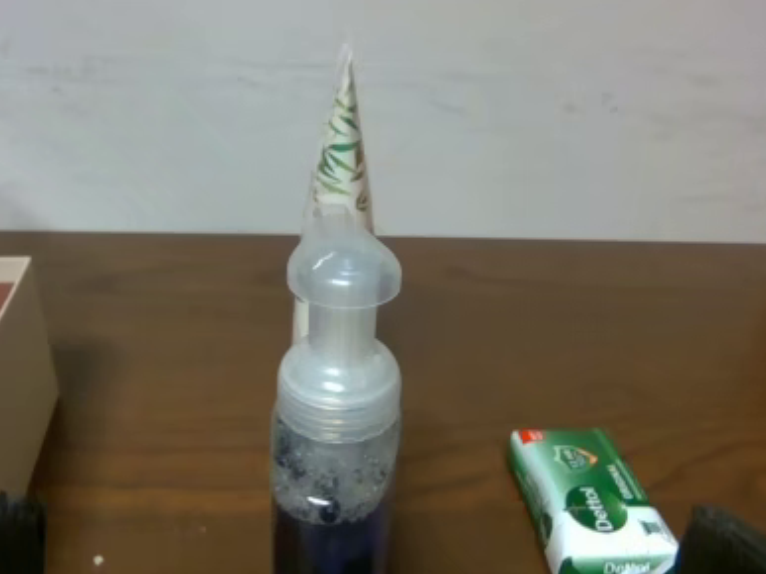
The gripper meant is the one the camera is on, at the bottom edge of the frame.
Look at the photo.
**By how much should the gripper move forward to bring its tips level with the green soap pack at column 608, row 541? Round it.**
0.14 meters

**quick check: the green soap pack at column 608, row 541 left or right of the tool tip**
Right

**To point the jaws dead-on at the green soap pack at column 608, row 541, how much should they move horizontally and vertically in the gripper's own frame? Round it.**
0.11 meters right and 0.14 meters down

